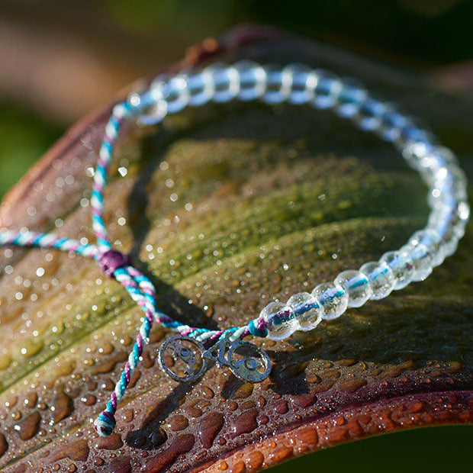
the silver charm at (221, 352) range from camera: 15.5 cm.
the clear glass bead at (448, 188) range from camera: 18.9 cm.
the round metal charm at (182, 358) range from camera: 15.4 cm.
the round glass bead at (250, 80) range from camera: 20.6 cm.
